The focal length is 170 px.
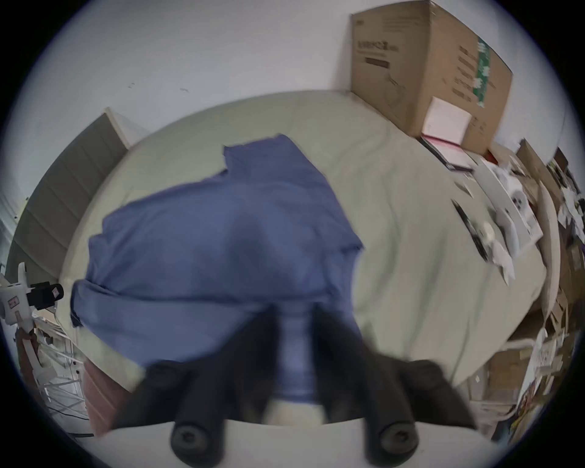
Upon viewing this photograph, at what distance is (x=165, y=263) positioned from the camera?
0.226 meters

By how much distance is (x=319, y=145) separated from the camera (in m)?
0.380

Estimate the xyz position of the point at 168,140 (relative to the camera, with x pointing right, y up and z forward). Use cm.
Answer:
(-54.9, 41.6, 56.5)

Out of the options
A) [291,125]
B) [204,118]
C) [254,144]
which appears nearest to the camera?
[254,144]

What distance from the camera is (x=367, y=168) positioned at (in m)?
0.325

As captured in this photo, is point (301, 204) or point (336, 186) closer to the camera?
point (301, 204)

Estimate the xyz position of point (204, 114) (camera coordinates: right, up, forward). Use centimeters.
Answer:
(-45.6, 62.6, 68.3)

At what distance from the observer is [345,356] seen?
0.180 ft

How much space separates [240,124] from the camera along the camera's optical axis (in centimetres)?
50.6

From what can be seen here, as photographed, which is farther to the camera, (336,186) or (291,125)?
(291,125)

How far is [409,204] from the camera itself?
0.886 feet

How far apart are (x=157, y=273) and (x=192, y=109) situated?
40.32 inches

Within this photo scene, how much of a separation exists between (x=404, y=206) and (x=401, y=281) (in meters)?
0.142

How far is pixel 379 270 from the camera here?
216 mm

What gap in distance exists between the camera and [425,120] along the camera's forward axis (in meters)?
0.363

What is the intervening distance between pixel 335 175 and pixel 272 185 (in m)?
0.124

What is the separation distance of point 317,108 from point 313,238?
22.74 inches

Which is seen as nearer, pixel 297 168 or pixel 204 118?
pixel 297 168

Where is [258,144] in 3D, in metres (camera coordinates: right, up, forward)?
(-0.085, 0.224, 0.391)

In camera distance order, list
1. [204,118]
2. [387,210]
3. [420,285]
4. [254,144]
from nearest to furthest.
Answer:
1. [420,285]
2. [387,210]
3. [254,144]
4. [204,118]

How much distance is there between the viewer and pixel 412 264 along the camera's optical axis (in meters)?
0.214

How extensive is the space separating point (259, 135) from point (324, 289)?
44.1 cm

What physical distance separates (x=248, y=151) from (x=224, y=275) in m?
0.300
